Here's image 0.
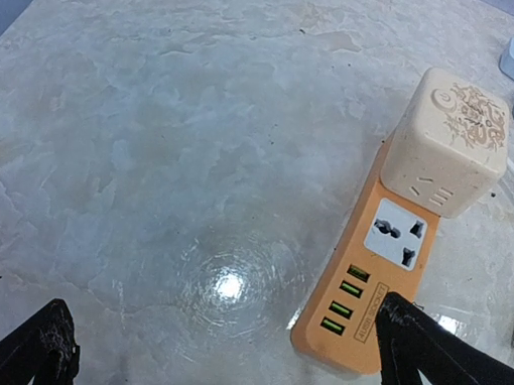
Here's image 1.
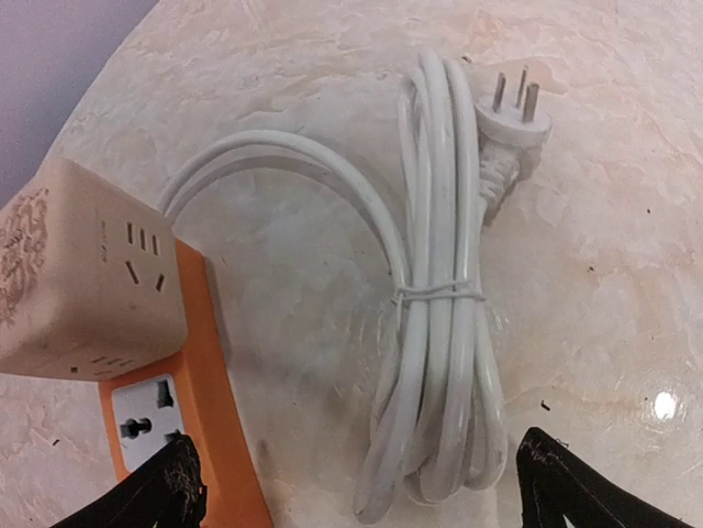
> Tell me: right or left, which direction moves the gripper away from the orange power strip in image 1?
Right
